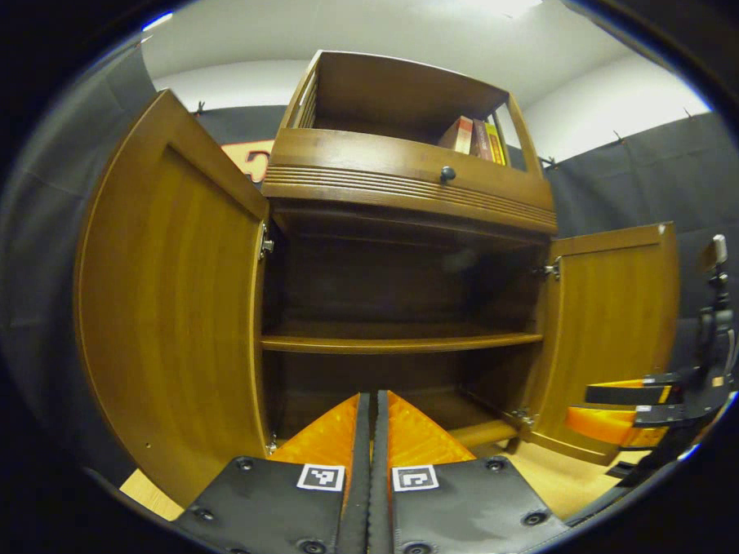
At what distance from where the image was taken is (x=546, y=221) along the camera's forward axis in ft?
1.428

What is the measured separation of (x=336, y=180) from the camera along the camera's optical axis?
36.8 centimetres

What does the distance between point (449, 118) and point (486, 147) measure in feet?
0.913

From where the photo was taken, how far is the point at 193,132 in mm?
125

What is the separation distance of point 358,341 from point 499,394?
469mm

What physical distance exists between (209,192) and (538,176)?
602 millimetres

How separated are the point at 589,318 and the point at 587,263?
0.121 metres

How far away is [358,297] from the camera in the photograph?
69.6 centimetres

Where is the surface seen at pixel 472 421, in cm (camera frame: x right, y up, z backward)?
(26.0, -41.9, -53.4)

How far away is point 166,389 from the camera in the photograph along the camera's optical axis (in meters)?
0.122

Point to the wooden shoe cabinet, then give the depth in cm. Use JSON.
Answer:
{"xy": [408, 191], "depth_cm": 38.9}

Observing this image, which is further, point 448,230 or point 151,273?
point 448,230

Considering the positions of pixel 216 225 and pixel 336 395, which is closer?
pixel 216 225

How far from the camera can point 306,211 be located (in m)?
0.373

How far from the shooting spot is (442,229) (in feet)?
1.447

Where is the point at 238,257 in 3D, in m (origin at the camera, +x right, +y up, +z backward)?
(-0.144, 0.024, -0.260)

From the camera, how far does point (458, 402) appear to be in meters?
0.666

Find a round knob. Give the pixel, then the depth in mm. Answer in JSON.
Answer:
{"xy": [447, 175], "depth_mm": 389}

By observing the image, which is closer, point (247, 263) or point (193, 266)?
point (193, 266)
